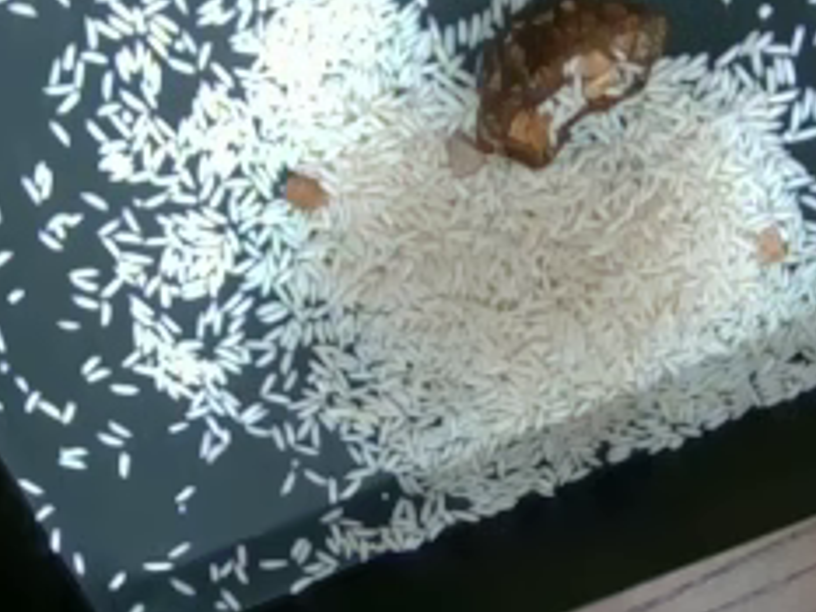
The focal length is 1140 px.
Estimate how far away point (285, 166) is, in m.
0.258
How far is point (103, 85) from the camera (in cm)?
25.4
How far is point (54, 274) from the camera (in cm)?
26.8
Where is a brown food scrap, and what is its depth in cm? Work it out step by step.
Pixel: (576, 50)
Edge pixels: (476, 134), (640, 2)
Size in the image = sqrt((640 - 476)^2 + (134 - 2)^2) = 211 px
True size ≈ 4.2 cm
Distance = focal length * true size / size in the image = 1140 * 4.2 / 211 = 22.7 cm
